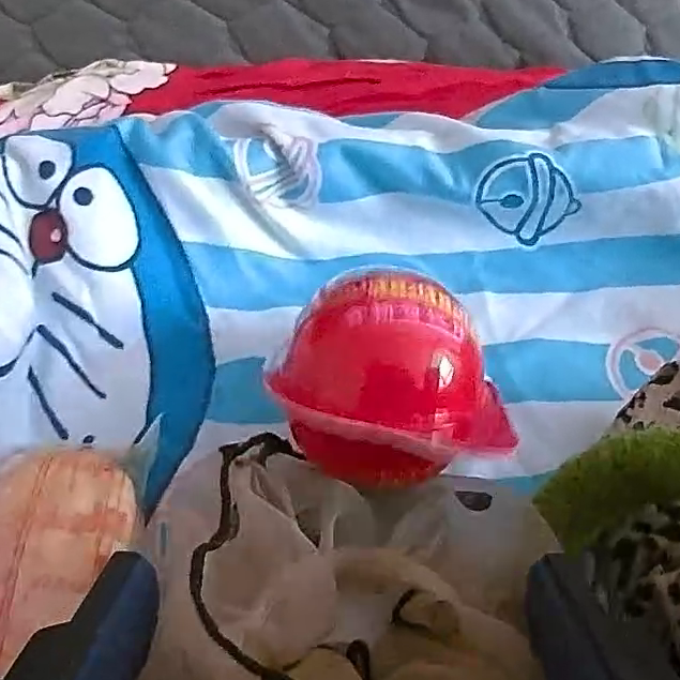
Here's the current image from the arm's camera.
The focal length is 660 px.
Horizontal centring requires the wrapped orange snack pack to move toward the right.
Vertical direction in the photo, the red ball capsule to the blue-and-white striped cartoon cloth @ (358, 191): up.
The wrapped orange snack pack, compared to the beige drawstring pouch, appears on the left side in the image.
the wrapped orange snack pack is the destination; in depth from the camera, the blue-and-white striped cartoon cloth @ (358, 191) goes closer
The blue-and-white striped cartoon cloth @ (358, 191) is placed, relative to the wrapped orange snack pack, to the right in this shot.
For the red ball capsule to get to the wrapped orange snack pack, it must be dragged across the image to the left.
